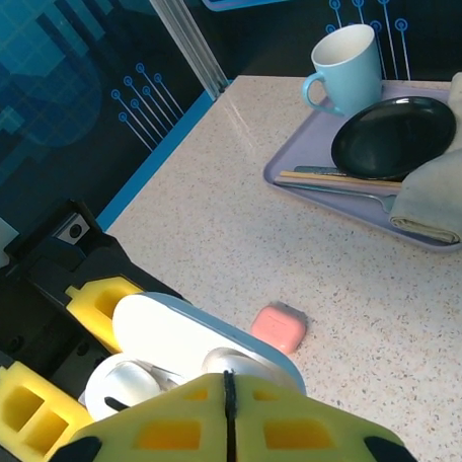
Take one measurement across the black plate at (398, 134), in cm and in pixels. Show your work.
Real size ≈ 14.7 cm
Edge pixels: (340, 169), (446, 105)
Apparent size = √((446 - 340)² + (169 - 105)²) = 124 px
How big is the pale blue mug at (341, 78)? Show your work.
Real size ≈ 11.3 cm
Edge pixels: (341, 28), (341, 114)
Apparent size = 114 - 28 = 86 px
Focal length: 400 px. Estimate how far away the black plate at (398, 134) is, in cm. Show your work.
Depth = focal length · real size / apparent size = 400 · 14.7 / 124 = 47.4 cm
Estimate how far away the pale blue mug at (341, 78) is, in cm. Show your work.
Depth = focal length · real size / apparent size = 400 · 11.3 / 86 = 52.6 cm
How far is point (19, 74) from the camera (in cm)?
63.9
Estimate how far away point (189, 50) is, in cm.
81.1
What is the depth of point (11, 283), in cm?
15.9
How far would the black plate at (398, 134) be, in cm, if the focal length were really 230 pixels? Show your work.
Depth = focal length · real size / apparent size = 230 · 14.7 / 124 = 27.3 cm
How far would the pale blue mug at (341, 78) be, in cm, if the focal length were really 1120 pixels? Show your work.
Depth = focal length · real size / apparent size = 1120 · 11.3 / 86 = 147.2 cm
